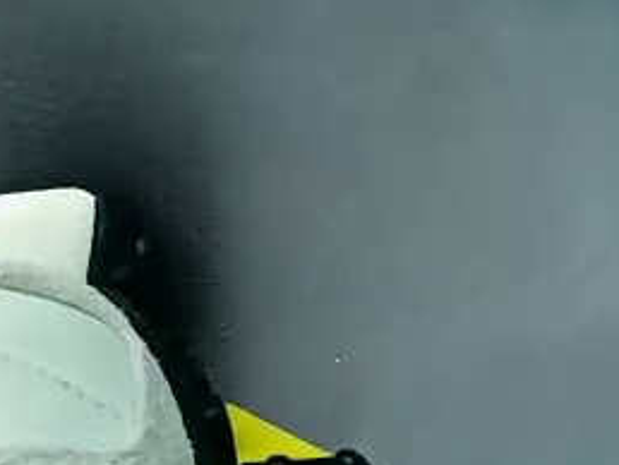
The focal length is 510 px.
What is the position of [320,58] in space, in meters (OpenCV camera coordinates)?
(0.005, -0.049, 0.140)

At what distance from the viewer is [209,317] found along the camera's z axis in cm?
14.0

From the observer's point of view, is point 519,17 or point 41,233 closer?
point 41,233

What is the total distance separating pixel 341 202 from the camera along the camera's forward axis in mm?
149

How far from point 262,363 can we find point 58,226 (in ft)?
0.243

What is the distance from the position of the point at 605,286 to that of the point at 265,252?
176 mm

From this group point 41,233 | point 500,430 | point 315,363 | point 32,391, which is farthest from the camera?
point 500,430

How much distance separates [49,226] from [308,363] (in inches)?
3.50

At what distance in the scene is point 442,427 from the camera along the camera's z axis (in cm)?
18.5

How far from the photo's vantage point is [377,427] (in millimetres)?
172

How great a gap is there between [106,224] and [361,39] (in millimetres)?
91

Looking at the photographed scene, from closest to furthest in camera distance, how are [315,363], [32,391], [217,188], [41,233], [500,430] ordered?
[32,391] < [41,233] < [217,188] < [315,363] < [500,430]

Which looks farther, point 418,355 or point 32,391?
point 418,355

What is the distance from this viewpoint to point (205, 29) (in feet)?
0.412

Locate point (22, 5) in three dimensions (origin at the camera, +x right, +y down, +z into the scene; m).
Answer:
(-0.071, -0.060, 0.105)

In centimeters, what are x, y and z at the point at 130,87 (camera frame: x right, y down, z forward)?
(-4.5, -3.8, 12.1)

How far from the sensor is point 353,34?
0.142m

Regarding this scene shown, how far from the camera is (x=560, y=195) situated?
7.43 inches

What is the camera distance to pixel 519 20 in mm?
168

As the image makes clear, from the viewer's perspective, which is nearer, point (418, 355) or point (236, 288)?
point (236, 288)

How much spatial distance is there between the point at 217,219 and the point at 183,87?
0.037 metres

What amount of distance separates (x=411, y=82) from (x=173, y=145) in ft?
0.252

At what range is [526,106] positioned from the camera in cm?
17.4
